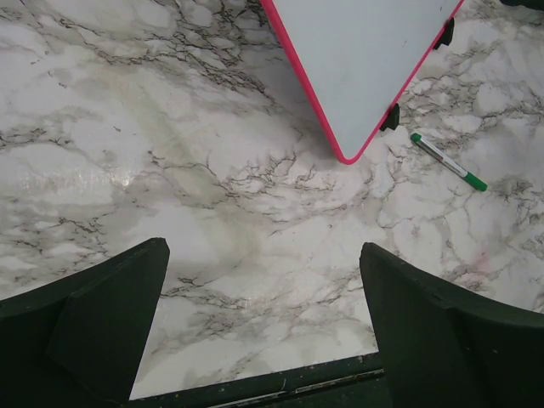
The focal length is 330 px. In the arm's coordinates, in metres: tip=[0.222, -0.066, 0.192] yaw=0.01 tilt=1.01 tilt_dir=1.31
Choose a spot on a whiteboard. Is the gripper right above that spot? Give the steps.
Whiteboard: at (355, 51)
Where the gripper would land: (192, 241)
Error right in the image ≈ 0.131 m
Error up in the image ≈ 0.175 m
Image right, in the arm's axes = (cos(yaw), sin(yaw)) = (cos(0.01), sin(0.01)) = (1.000, 0.010)
Image up, in the arm's axes = (-sin(yaw), cos(yaw)) = (-0.010, 1.000)
Move = error right * image right + error up * image up = 0.131 * (1.000, 0.010) + 0.175 * (-0.010, 1.000) = (0.129, 0.176) m
New position = tip + move = (0.222, -0.066) + (0.129, 0.176) = (0.351, 0.110) m
Length of the move = sqrt(0.129^2 + 0.176^2) = 0.218 m
Lined up (within 0.02 m)? 0.218 >= 0.02, so no
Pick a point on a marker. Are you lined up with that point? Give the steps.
Marker: at (423, 144)
Where the gripper would land: (192, 241)
Error right in the image ≈ 0.289 m
Error up in the image ≈ 0.123 m
Image right, in the arm's axes = (cos(yaw), sin(yaw)) = (cos(0.01), sin(0.01)) = (1.000, 0.010)
Image up, in the arm's axes = (-sin(yaw), cos(yaw)) = (-0.010, 1.000)
Move = error right * image right + error up * image up = 0.289 * (1.000, 0.010) + 0.123 * (-0.010, 1.000) = (0.288, 0.126) m
New position = tip + move = (0.222, -0.066) + (0.288, 0.126) = (0.510, 0.060) m
Length of the move = sqrt(0.288^2 + 0.126^2) = 0.314 m
Lined up (within 0.02 m)? 0.314 >= 0.02, so no
